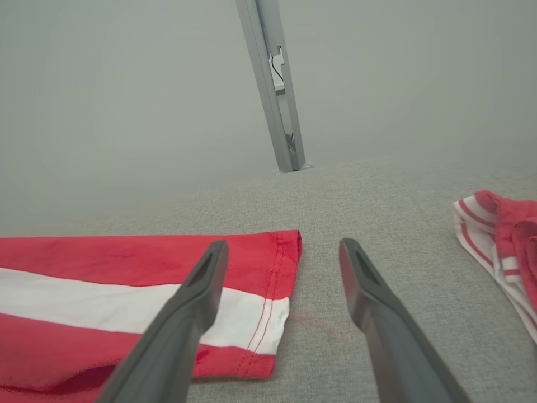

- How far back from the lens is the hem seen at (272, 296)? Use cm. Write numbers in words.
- eighteen centimetres
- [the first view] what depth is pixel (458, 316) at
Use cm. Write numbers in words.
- fifteen centimetres
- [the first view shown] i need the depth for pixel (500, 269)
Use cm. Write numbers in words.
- sixteen centimetres
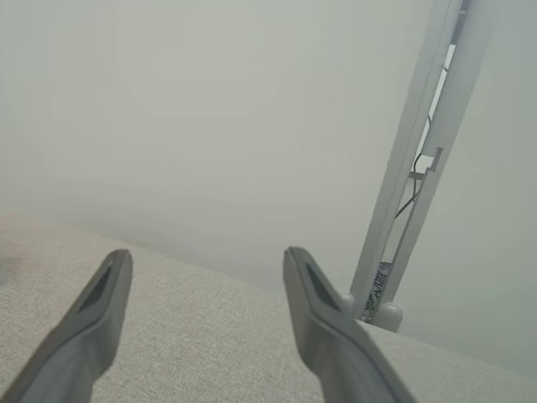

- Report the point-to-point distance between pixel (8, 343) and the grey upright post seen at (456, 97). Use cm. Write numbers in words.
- fifty-nine centimetres
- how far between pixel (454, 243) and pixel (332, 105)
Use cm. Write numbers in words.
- twenty-seven centimetres
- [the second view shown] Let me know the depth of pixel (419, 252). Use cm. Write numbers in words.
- sixty-three centimetres
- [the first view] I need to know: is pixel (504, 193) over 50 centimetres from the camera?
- no
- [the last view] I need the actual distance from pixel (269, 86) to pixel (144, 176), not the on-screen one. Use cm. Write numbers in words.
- twenty-nine centimetres
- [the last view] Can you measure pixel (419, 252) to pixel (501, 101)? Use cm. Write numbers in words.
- twenty-three centimetres
